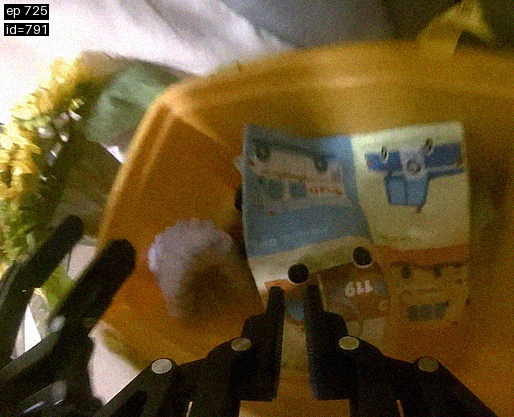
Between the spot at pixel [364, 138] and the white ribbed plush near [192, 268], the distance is 5.5 in.
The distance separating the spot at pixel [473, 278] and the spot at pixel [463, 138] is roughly 3.8 in.
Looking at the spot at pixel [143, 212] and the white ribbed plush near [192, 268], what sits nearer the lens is the white ribbed plush near [192, 268].
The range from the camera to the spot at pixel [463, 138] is 4.7 in.
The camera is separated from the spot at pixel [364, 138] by 6.4 in.
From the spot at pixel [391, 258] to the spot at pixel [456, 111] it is 4.2 in.
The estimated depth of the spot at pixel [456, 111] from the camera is 4.6 in.
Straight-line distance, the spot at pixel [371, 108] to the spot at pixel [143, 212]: 6.7 in.
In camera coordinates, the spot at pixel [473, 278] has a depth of 5.0 in.
